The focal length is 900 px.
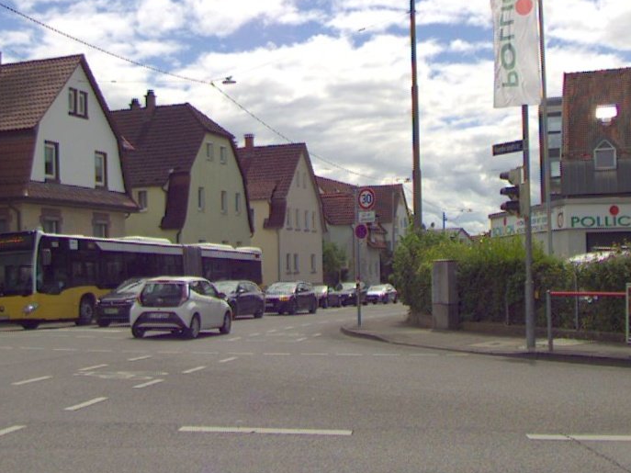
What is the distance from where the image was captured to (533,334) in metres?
17.3

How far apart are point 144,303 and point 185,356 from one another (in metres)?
6.92

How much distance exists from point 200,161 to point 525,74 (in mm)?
27322

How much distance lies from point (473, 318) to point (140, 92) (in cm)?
3726

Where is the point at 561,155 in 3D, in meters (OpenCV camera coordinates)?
(13.80, -4.35, 51.70)

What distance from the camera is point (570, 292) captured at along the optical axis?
59.2ft

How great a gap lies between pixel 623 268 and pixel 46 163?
28.7 m

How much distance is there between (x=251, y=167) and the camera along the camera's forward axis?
6550 centimetres

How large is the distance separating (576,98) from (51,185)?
107 feet

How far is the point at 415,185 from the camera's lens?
3060cm

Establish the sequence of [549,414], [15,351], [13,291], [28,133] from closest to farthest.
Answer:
1. [549,414]
2. [15,351]
3. [13,291]
4. [28,133]

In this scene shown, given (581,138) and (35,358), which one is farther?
(581,138)

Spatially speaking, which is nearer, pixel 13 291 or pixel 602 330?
pixel 602 330

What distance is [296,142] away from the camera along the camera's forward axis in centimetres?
6636

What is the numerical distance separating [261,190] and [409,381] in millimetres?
51580

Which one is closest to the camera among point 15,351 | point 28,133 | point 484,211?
point 15,351

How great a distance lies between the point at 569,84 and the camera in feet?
184

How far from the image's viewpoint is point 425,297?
75.5ft

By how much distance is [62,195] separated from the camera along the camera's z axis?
122 feet

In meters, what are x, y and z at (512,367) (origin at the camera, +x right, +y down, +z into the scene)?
(2.80, 1.80, 13.08)

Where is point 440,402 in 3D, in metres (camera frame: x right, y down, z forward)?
(1.28, 1.64, 9.38)

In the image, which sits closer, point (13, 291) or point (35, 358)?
point (35, 358)

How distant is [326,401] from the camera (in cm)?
938
